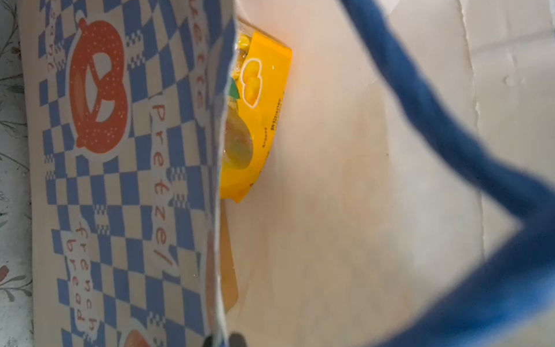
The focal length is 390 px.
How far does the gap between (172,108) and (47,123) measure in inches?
5.20

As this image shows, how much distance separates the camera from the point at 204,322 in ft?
0.322

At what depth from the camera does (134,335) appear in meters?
0.135

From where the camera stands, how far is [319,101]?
299mm

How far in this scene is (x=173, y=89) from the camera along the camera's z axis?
0.102 metres

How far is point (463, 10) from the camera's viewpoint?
20.9 centimetres

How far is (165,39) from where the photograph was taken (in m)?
0.102

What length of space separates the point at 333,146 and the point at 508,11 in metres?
0.131

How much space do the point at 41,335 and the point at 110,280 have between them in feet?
0.459

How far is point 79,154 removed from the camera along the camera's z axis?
163 millimetres

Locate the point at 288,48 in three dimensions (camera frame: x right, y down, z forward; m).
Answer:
(0.007, -0.093, 0.304)

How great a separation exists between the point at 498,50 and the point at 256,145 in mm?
161

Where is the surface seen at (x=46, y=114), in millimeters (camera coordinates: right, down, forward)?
(-127, -30, 196)

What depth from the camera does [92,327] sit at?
0.548 ft

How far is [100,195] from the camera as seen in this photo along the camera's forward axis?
149 millimetres

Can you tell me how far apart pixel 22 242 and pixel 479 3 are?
1.033 feet

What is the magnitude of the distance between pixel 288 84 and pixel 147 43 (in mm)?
207

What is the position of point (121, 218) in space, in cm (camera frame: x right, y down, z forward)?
(-5.7, 1.5, 13.7)
